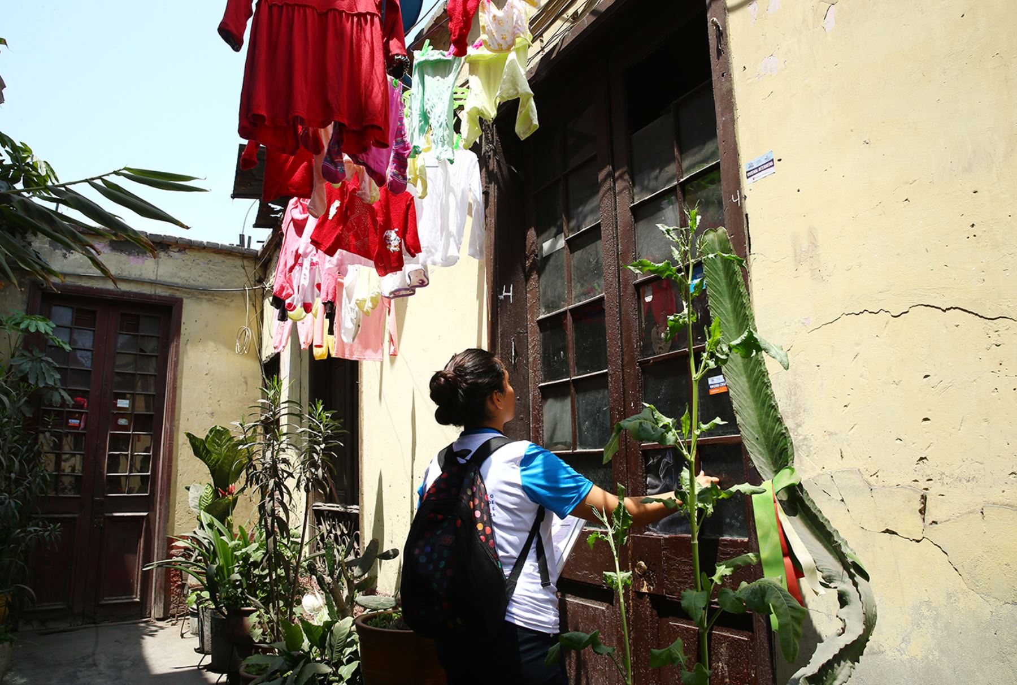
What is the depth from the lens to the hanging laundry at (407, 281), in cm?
387.7
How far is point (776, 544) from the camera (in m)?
1.629
